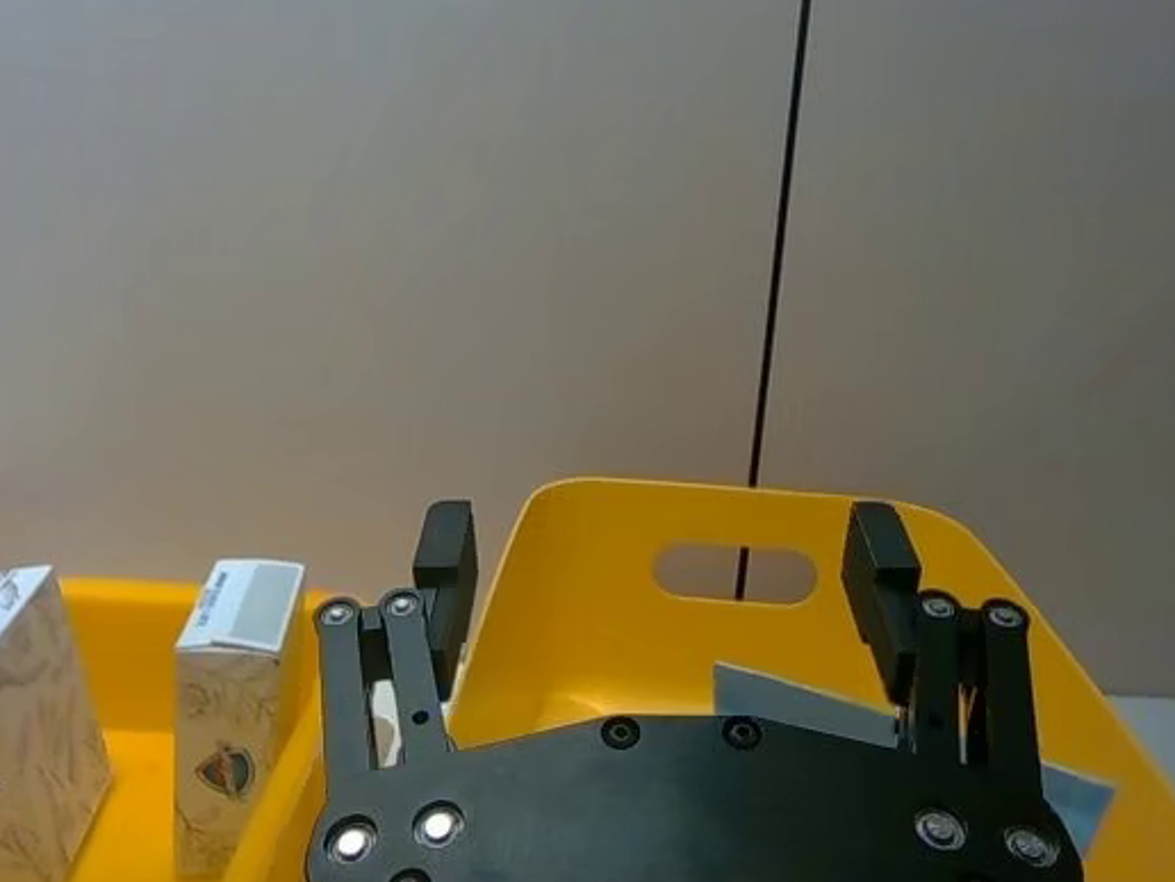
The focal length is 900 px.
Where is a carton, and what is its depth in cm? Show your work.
Position in the image: (235, 652)
Opposite edges: (177, 716), (291, 722)
Span in the image = √((291 − 177)² + (722 − 716)²) = 114 px
Actual span ≈ 3.8 cm
Depth = focal length × actual span ÷ span in the image = 900 × 3.8 ÷ 114 = 30.0 cm
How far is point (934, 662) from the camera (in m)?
0.140
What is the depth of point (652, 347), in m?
0.436
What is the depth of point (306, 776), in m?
0.293
